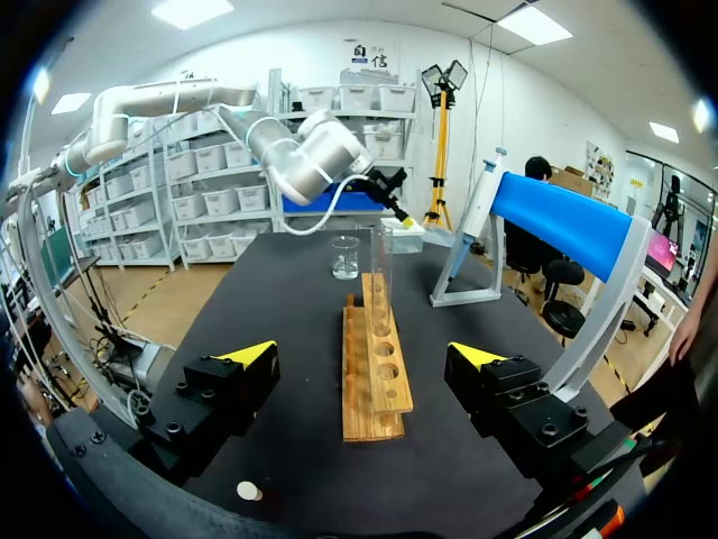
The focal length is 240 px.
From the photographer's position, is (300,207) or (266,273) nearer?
(266,273)

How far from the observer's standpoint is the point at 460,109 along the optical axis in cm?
203.7

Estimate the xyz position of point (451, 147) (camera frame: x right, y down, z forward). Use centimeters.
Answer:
(95.6, -125.4, 223.5)

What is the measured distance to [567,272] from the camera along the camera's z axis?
3.296 feet

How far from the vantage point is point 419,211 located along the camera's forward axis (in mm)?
2520

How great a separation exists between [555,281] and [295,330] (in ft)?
4.618

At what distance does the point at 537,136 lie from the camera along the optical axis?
7.079 feet

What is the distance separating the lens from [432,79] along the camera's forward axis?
1547mm

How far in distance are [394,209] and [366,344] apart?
0.367m

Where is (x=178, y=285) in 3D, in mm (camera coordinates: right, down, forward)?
(-1782, 219, 1770)

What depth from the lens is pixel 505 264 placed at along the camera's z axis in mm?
2141

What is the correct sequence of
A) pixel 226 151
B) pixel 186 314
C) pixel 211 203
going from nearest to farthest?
pixel 186 314 < pixel 226 151 < pixel 211 203

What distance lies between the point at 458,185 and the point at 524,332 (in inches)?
95.52

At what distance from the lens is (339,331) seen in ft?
1.259

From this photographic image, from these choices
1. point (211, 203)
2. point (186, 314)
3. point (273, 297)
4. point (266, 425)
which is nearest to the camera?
point (266, 425)

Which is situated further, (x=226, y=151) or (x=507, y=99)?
(x=507, y=99)

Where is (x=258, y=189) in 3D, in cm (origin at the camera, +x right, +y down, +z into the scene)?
(-91.3, -64.2, 184.9)

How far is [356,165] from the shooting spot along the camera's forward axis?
1.668 feet

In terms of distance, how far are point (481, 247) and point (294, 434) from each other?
2.794 meters

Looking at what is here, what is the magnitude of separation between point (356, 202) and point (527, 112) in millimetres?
2600

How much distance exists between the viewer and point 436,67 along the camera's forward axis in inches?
54.90

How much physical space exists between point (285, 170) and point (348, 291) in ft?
0.901

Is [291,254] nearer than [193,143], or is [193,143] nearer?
[291,254]
